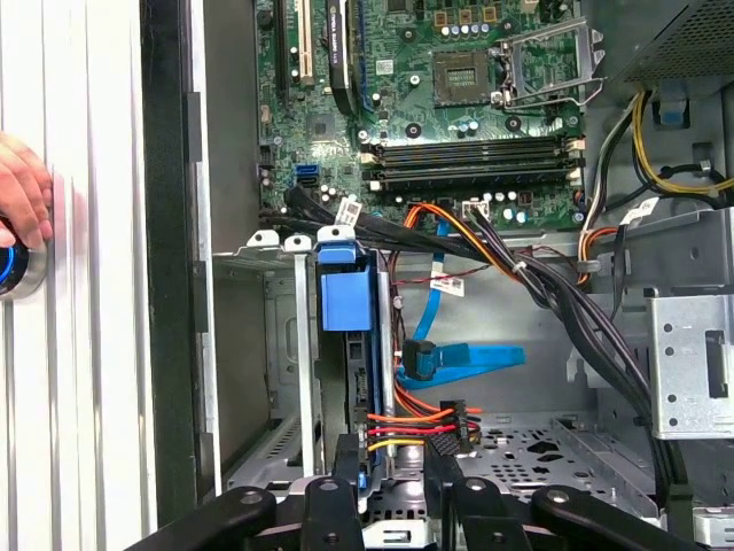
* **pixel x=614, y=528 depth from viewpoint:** 10 centimeters.
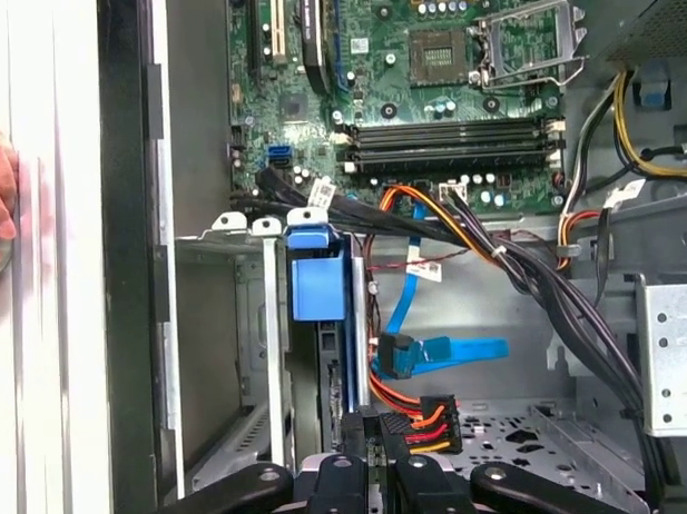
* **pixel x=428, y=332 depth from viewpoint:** 34 centimeters.
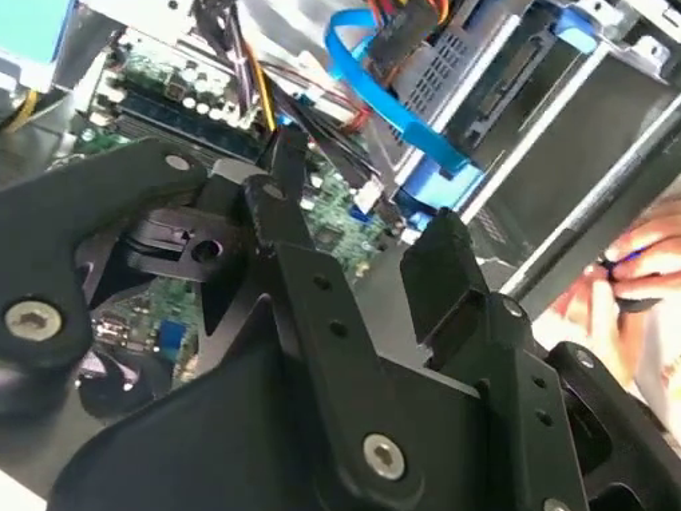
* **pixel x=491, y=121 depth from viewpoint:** 23 centimeters.
